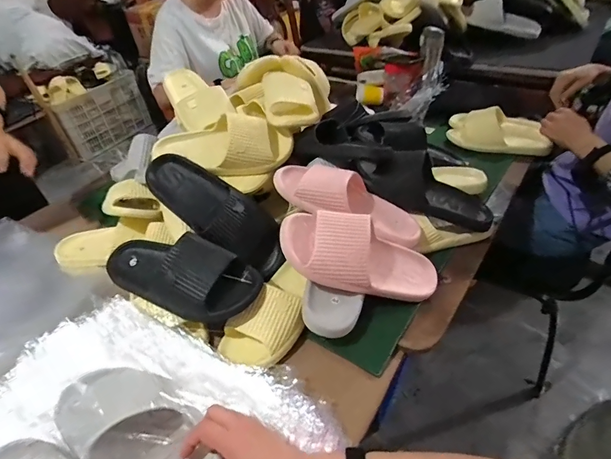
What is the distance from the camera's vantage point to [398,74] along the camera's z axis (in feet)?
4.10

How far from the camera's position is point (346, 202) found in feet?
1.98

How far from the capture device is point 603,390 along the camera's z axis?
115.7 cm

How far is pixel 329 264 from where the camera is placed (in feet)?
1.77

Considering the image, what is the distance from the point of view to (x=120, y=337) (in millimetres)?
536

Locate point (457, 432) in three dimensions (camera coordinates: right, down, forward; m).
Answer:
(0.466, 0.621, 1.125)

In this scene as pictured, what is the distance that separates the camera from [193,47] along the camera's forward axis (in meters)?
1.35

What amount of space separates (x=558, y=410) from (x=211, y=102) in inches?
51.60

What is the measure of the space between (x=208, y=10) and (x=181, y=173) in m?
1.03

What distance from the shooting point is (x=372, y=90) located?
4.389 feet

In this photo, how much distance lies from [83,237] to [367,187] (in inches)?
23.36

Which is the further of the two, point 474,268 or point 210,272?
point 474,268

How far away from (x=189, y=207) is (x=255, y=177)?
13.0 centimetres

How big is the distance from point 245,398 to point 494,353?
1117 millimetres

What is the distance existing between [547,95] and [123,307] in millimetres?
1243

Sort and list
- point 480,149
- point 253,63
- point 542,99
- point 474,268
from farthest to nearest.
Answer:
point 542,99
point 480,149
point 253,63
point 474,268

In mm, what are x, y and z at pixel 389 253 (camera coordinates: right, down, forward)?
(136, 38, 602)

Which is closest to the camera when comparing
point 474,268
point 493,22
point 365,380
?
point 365,380

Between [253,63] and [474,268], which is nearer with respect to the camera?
[474,268]

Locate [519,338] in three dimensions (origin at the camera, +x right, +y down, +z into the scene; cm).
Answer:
(77.3, 39.4, 132.2)

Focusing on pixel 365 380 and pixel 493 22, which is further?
pixel 493 22

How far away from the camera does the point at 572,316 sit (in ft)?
4.38

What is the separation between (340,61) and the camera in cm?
161.4
